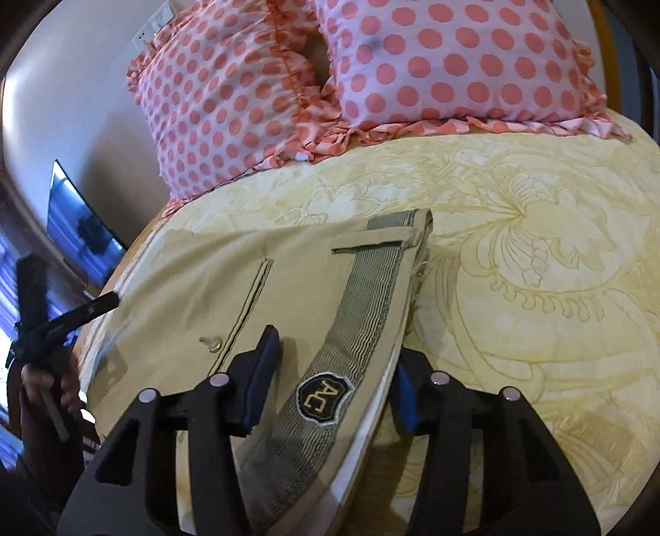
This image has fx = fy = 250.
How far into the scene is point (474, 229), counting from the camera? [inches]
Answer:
5.6in
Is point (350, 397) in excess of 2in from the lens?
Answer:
yep
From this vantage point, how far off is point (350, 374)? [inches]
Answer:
3.6in
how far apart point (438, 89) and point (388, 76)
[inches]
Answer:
2.4in
